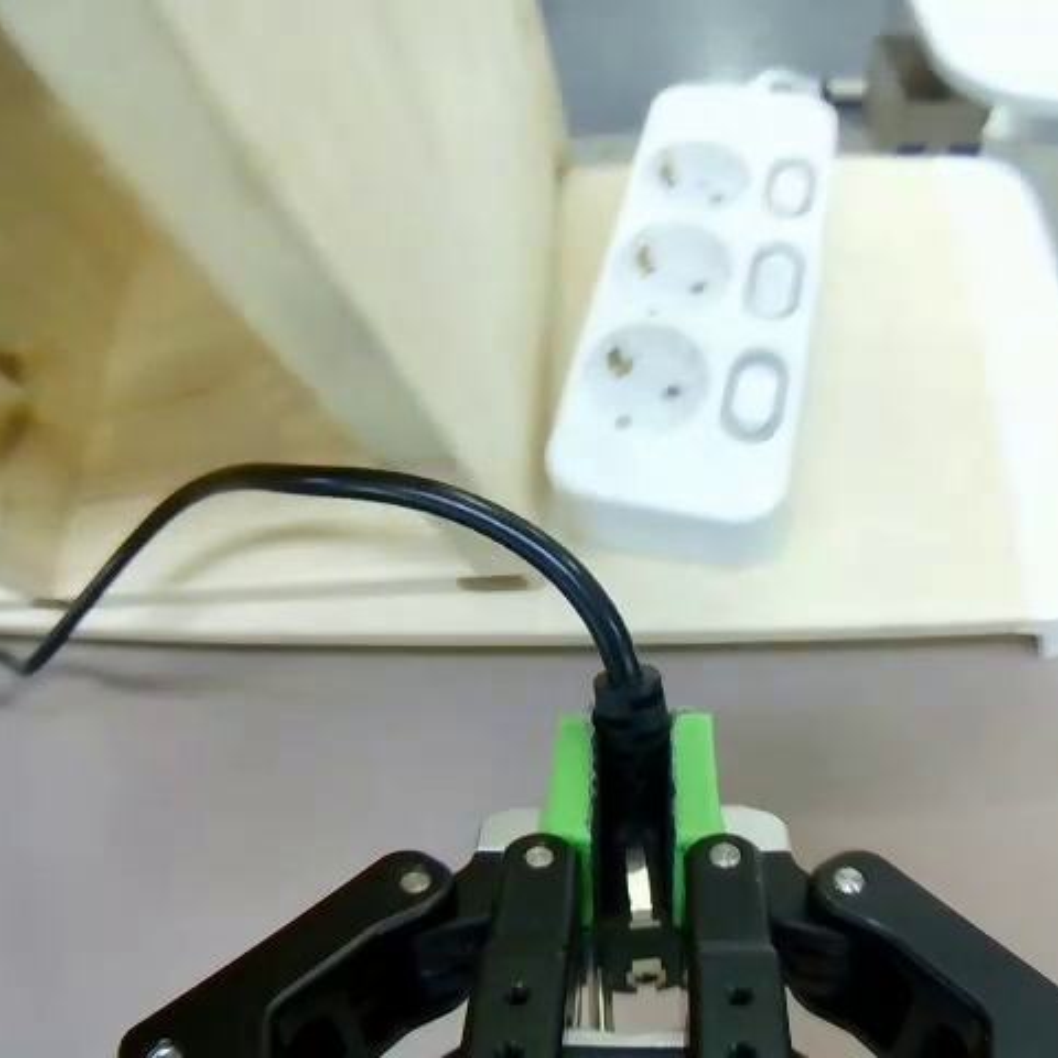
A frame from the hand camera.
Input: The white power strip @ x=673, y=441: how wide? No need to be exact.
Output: I'd put it at 69 mm.
